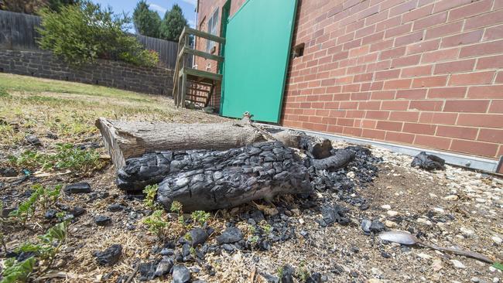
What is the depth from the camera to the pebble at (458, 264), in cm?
99.2
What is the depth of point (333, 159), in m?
1.927
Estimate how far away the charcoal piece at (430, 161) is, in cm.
182.5
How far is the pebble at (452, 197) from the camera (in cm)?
146.2
